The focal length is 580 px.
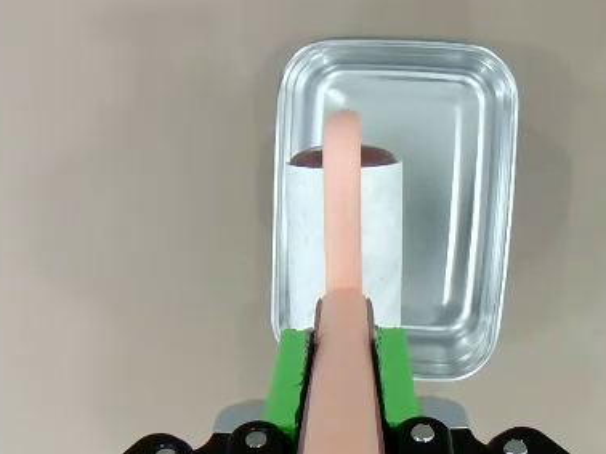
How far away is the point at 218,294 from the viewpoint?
394 millimetres

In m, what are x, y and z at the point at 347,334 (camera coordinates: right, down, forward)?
(0.011, 0.026, 0.141)

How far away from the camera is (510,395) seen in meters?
0.365

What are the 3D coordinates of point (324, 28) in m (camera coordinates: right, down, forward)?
(0.013, -0.125, 0.353)

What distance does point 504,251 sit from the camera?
0.294 metres

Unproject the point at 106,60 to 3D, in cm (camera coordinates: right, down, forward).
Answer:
(-14.0, -11.7, 38.6)

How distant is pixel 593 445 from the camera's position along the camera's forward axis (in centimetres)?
35.8

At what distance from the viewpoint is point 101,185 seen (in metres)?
0.400

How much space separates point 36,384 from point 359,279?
15.01 inches

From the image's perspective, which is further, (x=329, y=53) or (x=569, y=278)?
(x=569, y=278)

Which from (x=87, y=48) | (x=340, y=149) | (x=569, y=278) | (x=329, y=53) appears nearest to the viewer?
(x=340, y=149)

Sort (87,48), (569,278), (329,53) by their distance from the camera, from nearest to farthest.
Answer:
1. (329,53)
2. (569,278)
3. (87,48)

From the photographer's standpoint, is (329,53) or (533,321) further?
(533,321)

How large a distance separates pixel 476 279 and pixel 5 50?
0.384m

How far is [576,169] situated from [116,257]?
1.043ft

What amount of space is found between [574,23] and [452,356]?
0.719 feet

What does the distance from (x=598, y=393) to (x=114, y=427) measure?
363 mm

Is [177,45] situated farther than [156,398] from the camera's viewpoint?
No

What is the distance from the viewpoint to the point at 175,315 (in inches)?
15.88

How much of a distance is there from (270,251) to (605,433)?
0.881ft

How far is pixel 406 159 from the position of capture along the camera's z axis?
354 mm

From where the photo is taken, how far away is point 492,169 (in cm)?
32.4

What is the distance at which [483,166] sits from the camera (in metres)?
0.340
